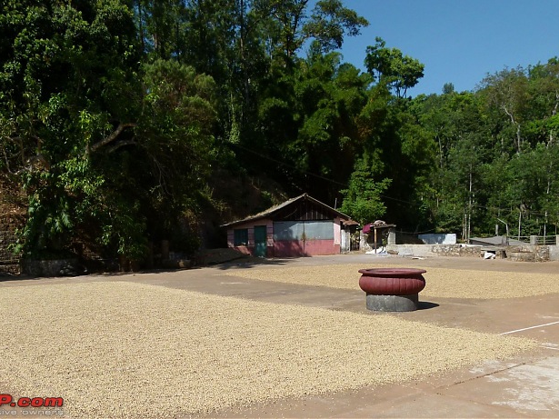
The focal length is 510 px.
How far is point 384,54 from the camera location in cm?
5102

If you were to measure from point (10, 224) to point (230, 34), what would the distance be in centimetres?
2083

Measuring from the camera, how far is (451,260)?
79.2 feet

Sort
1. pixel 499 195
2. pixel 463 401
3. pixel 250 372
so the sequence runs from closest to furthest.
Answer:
pixel 463 401, pixel 250 372, pixel 499 195

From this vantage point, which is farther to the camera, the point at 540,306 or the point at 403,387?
the point at 540,306

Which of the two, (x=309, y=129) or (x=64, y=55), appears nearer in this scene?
(x=64, y=55)

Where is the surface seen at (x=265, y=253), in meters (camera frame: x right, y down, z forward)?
(-0.79, 2.50, 29.43)

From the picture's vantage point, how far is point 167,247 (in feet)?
72.3

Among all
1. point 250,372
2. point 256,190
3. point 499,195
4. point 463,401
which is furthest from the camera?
point 499,195

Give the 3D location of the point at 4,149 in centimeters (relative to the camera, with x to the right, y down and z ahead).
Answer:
(-980, -214, 1792)

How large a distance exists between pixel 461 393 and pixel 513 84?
178ft

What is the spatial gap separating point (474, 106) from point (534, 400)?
53.5 meters

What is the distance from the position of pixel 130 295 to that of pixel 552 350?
861 centimetres

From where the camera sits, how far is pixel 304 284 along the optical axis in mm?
14312

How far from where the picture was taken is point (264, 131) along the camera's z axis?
37.3m

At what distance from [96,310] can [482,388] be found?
700cm

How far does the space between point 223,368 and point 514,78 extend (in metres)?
55.8

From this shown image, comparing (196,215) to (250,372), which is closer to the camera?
(250,372)

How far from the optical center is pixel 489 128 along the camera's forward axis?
50694 millimetres

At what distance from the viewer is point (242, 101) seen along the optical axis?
38069 millimetres

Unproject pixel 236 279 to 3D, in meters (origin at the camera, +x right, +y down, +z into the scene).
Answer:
(-1.35, 2.20, 16.08)

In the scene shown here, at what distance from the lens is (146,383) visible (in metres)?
4.81

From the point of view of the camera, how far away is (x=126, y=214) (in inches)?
736
